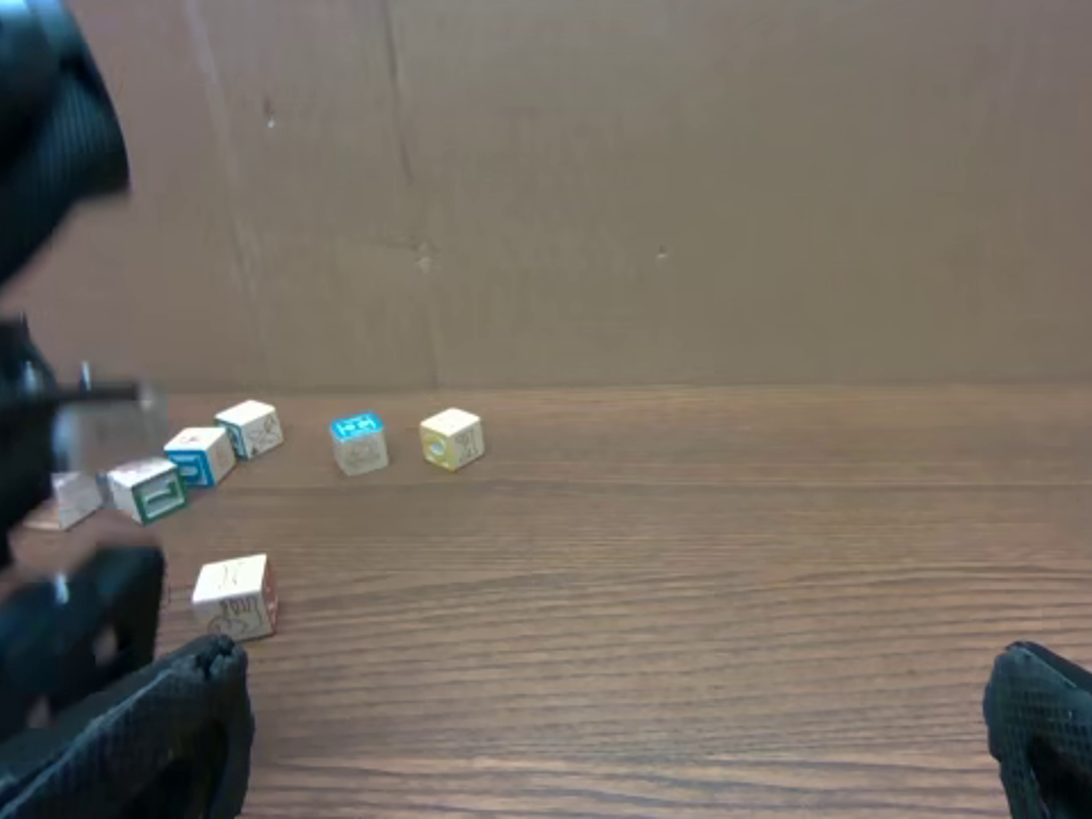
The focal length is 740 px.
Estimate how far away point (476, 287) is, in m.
0.61
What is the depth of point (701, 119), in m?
0.55
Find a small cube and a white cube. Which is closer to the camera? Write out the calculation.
Small cube: pixel (235, 594), depth ≈ 34.9 cm
White cube: pixel (149, 492), depth ≈ 45.4 cm
Compare the depths: 34.9 < 45.4
Answer: small cube
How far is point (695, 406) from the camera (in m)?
0.60
